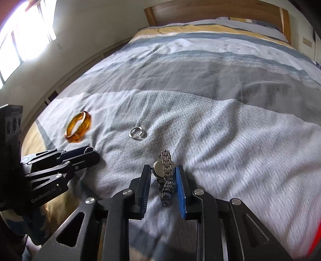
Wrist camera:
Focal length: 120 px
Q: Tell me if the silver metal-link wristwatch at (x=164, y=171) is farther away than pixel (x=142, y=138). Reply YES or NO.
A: NO
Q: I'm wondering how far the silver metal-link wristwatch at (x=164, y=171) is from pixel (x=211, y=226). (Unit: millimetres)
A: 76 millimetres
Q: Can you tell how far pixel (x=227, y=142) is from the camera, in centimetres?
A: 12 centimetres
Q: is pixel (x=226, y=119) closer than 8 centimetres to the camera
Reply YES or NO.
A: NO
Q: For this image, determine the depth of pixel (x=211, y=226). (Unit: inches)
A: 2 inches
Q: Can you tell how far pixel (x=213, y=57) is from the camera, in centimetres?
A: 27 centimetres
